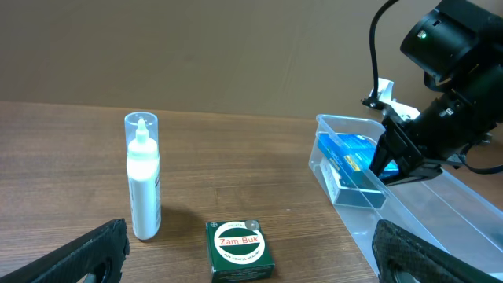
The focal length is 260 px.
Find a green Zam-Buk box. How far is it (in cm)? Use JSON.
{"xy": [241, 262], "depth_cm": 25.6}
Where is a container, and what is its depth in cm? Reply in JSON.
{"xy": [435, 207], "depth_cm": 35.6}
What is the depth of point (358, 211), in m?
0.332
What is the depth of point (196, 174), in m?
0.407
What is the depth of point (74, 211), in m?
0.304
